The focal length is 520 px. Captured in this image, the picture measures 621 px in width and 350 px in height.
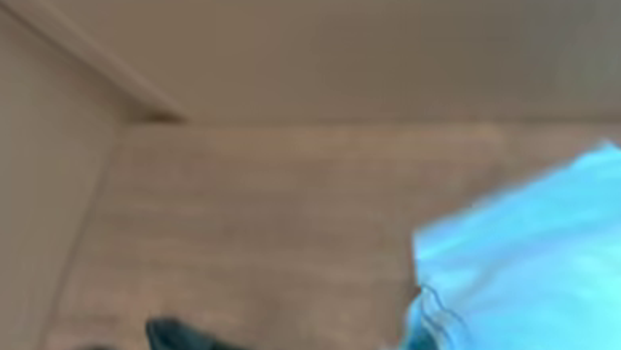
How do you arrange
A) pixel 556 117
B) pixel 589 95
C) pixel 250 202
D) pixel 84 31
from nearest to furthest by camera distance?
pixel 589 95 < pixel 556 117 < pixel 84 31 < pixel 250 202

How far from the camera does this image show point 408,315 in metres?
0.461

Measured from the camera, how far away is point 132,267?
0.621 metres

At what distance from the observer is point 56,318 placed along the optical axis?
0.633 metres

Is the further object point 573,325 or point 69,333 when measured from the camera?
point 69,333

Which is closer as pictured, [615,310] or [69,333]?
[615,310]

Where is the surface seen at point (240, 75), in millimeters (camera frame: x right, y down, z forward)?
(-72, -103, 546)

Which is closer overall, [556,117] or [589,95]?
[589,95]

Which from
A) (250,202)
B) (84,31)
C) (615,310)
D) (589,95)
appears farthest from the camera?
(250,202)

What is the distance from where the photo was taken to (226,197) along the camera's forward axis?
2.008ft

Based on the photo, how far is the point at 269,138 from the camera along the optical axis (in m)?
0.623

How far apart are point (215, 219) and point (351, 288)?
7.50 inches

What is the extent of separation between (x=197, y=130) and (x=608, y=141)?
1.533ft

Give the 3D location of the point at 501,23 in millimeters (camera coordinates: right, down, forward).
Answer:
(144, -114, 390)

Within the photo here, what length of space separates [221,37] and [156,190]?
253mm

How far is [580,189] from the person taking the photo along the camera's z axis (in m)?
0.415

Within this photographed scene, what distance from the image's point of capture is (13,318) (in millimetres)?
594

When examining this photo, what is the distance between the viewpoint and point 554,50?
1.323 feet

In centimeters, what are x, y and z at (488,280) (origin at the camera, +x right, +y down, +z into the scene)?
(13.6, 8.1, 39.0)

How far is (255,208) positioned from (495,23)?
320 millimetres

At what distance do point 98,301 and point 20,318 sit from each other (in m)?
0.088

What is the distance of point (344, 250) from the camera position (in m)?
0.523

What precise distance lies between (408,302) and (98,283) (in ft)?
1.251
